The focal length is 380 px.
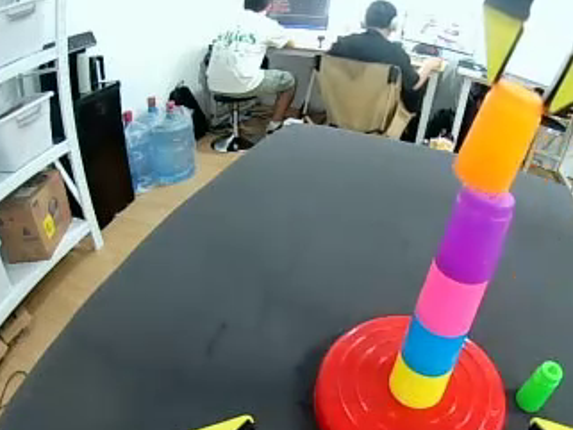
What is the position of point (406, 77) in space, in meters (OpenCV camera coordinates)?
(0.721, -0.928, 2.277)

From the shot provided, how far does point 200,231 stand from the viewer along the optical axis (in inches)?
20.69

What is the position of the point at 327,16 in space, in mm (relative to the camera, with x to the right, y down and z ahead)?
(236, -1720, 2932)

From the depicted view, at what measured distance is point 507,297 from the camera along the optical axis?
1.311 ft

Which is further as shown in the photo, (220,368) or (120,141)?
(120,141)

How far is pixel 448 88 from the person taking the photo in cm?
306.9

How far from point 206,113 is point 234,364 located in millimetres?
3048

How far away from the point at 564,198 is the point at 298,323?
0.69 meters

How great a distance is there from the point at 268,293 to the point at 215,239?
0.13m

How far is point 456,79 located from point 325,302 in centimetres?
324.6

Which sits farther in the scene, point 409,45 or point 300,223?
point 409,45

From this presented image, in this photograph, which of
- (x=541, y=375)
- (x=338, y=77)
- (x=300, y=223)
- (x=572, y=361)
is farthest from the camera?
(x=338, y=77)

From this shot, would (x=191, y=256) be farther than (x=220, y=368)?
Yes

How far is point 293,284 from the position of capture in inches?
16.82

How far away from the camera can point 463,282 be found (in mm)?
194

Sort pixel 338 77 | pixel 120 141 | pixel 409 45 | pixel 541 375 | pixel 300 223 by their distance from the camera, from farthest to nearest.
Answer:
pixel 409 45, pixel 338 77, pixel 120 141, pixel 300 223, pixel 541 375

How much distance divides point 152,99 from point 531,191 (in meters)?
2.26

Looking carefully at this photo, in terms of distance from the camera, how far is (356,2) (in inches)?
112.35

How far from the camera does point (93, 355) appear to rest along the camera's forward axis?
1.115ft

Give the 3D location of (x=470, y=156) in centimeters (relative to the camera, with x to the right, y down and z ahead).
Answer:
(8.7, -3.1, 16.6)

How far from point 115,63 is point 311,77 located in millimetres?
1665

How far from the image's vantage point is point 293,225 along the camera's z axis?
533 millimetres

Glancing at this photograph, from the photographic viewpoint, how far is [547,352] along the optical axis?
319 millimetres
